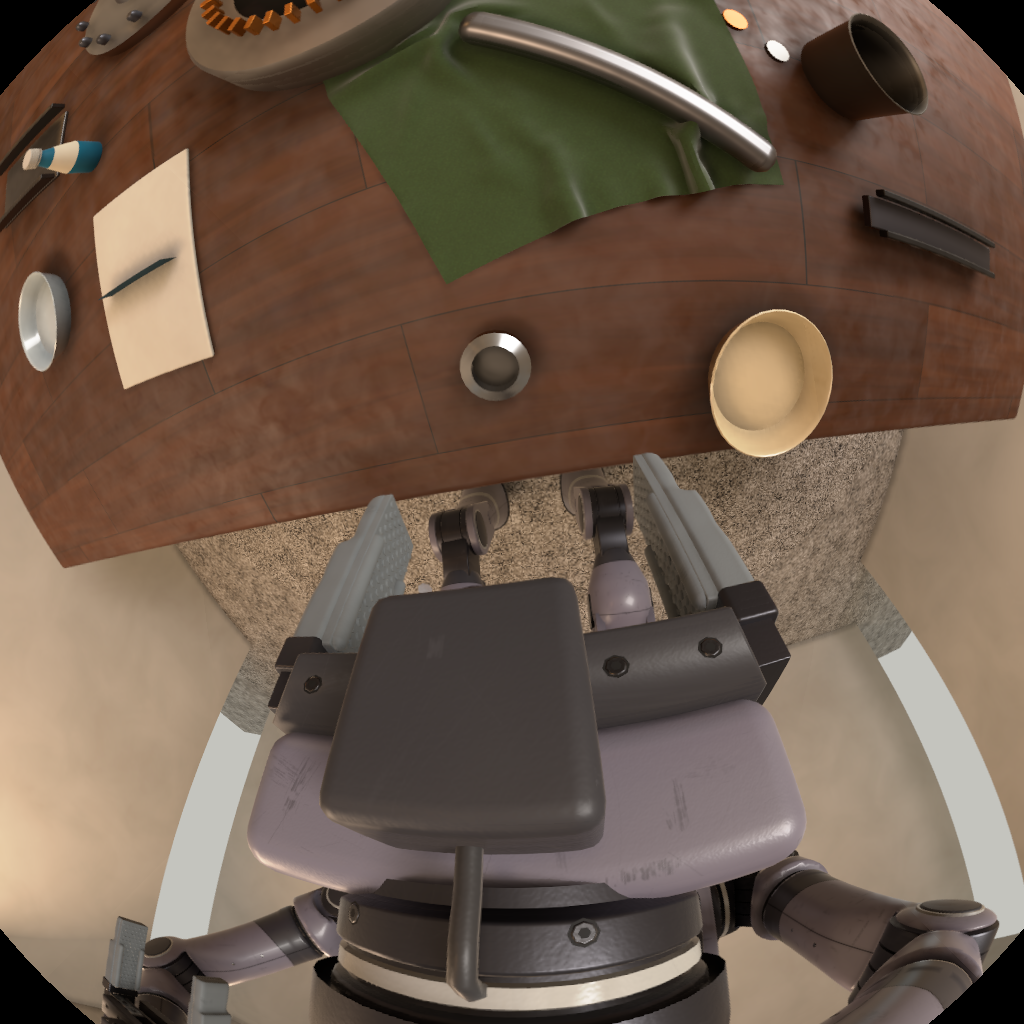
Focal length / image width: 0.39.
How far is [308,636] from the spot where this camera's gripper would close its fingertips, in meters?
0.093

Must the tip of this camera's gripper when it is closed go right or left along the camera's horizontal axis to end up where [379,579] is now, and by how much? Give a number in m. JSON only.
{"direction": "left", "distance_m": 0.047}

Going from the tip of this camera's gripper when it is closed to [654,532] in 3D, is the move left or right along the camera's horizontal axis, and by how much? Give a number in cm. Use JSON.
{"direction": "right", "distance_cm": 4.7}

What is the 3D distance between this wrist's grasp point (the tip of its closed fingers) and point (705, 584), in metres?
0.087

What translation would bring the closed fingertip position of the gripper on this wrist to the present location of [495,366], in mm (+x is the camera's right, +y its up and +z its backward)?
(-16, 122, -169)

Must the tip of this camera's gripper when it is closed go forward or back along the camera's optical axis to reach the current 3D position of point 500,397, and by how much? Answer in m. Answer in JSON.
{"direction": "forward", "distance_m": 0.172}

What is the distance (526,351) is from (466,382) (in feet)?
0.187

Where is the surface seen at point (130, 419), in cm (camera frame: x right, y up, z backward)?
(-49.9, 12.1, -34.0)

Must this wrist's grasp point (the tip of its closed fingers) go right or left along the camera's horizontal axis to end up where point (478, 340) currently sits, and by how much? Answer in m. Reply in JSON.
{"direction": "left", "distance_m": 0.029}

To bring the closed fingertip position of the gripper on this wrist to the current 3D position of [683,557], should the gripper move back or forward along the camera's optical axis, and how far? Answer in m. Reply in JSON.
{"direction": "back", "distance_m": 0.061}

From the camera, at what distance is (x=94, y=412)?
0.326 m

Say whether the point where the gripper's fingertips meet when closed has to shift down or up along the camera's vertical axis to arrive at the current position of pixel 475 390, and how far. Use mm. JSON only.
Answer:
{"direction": "up", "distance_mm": 100}

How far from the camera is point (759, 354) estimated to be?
0.310 meters

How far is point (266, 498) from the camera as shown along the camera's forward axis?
41.1 centimetres

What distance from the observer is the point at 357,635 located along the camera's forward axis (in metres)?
0.108

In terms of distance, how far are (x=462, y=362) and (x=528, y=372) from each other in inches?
2.19

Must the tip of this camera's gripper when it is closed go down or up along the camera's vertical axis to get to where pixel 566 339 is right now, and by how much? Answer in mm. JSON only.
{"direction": "up", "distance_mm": 145}

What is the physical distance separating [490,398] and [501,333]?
0.189 feet

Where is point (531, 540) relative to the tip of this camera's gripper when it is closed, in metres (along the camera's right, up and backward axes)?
(0.067, -0.104, -1.240)

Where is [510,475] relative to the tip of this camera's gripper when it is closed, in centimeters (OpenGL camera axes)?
(-0.3, 3.3, -23.7)
